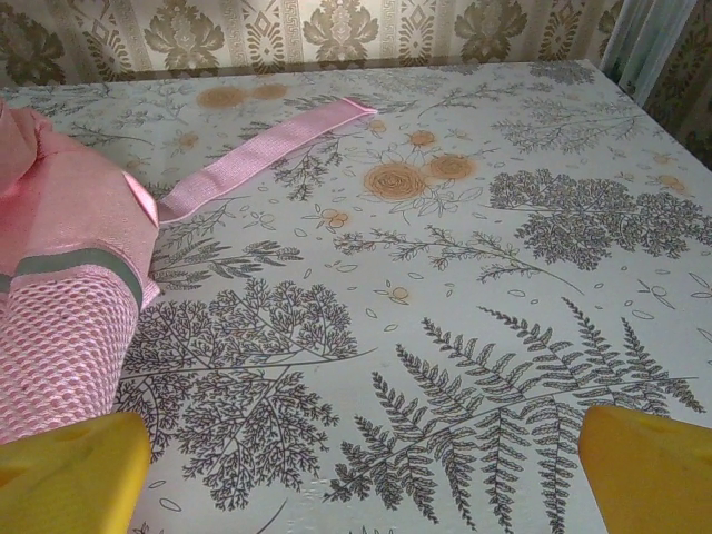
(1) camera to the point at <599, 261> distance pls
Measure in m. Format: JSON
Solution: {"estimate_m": 0.234}
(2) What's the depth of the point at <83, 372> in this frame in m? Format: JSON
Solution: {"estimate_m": 0.137}
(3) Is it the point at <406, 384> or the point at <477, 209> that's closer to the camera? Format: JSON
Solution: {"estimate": "point at <406, 384>"}
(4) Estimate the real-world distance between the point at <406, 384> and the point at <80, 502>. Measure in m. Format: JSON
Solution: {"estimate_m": 0.133}
